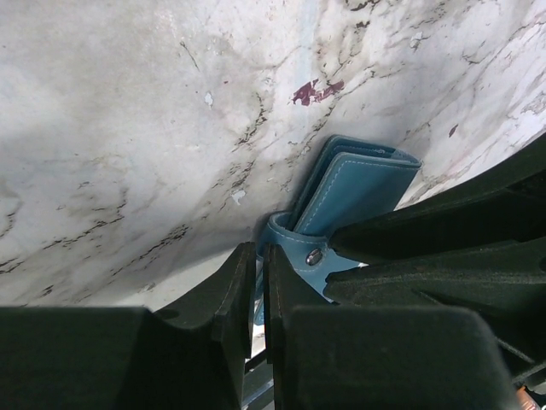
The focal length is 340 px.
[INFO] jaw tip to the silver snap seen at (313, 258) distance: 3.0 cm
